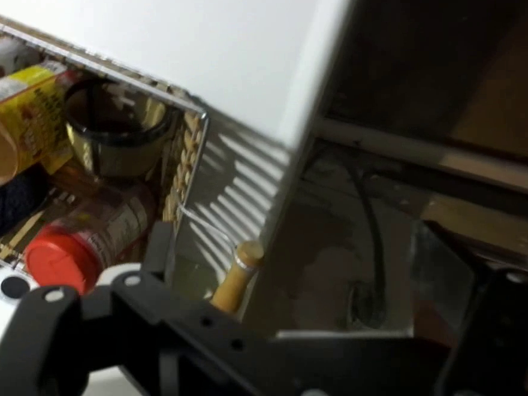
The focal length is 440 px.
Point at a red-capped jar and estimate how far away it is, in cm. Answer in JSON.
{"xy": [87, 242], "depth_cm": 37.9}
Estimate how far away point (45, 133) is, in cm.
36.2
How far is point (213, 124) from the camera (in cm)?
40.7
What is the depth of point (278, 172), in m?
0.407
